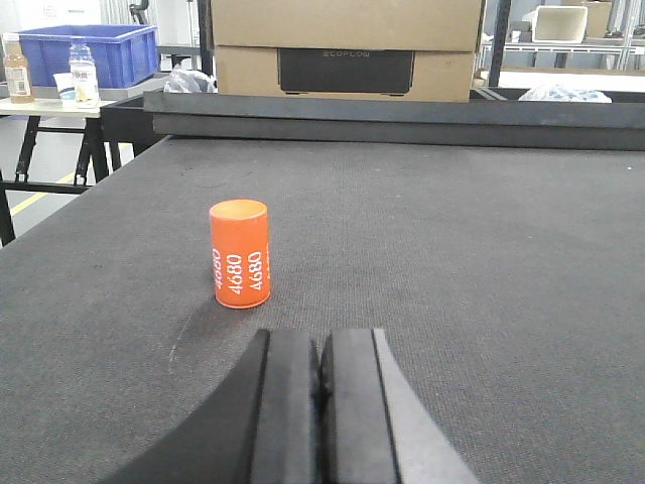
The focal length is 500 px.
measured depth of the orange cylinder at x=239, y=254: 0.384m
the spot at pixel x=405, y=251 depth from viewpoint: 0.508m
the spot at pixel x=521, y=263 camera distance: 0.489m
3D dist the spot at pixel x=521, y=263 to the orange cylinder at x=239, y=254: 0.281m
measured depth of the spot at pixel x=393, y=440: 0.075m
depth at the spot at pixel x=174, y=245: 0.517m
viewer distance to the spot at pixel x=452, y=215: 0.601m
